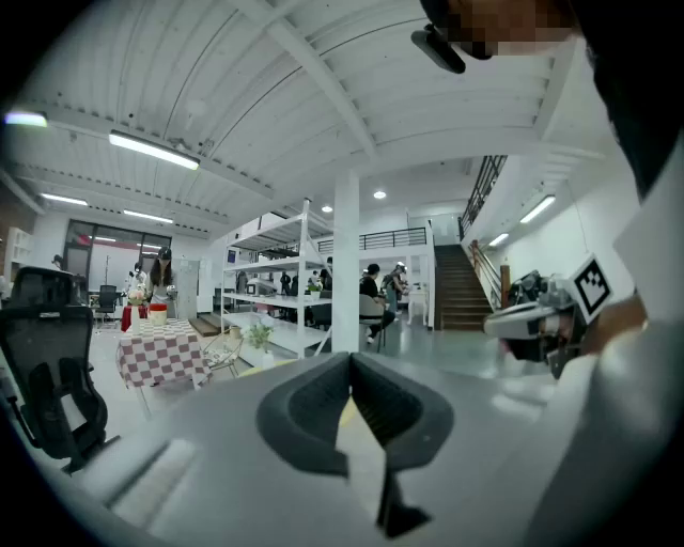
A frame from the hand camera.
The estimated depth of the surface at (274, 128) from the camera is 1.34m.
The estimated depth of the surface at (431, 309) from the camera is 3.07m.
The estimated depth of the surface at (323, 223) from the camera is 1.73m.
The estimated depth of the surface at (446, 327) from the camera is 2.91m.
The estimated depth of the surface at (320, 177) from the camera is 2.16m.
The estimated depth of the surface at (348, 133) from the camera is 1.49m.
